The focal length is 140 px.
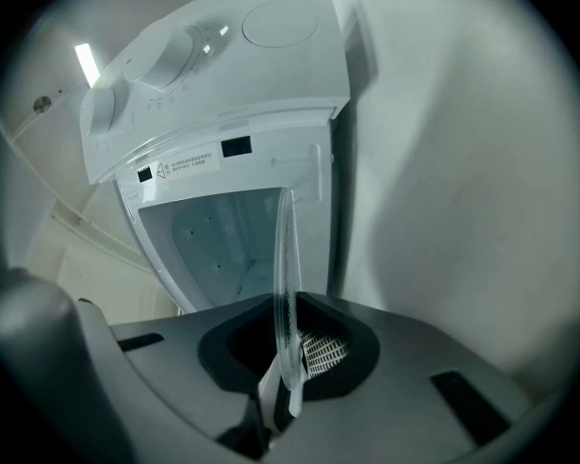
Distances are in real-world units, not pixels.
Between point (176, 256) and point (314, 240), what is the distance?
19.3 centimetres

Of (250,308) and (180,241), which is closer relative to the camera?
(250,308)

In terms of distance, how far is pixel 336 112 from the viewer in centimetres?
6.2

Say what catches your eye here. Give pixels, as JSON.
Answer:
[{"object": "control knobs", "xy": [157, 58]}]

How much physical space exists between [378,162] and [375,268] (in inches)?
2.55

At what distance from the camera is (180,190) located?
0.331 ft

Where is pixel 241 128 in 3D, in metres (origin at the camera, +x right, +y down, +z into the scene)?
(-0.031, -0.066, 0.076)

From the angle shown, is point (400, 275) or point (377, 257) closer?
point (400, 275)

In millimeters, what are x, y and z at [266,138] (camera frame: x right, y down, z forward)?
(-16, -61, 82)

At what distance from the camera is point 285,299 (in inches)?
3.92

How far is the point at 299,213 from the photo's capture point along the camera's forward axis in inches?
4.23

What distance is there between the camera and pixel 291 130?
7.9 centimetres

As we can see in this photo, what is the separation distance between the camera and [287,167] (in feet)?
0.30

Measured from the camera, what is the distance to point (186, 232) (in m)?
0.21

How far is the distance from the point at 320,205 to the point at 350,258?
62mm

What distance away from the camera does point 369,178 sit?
0.260 ft

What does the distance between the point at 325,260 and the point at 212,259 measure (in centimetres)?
26.8
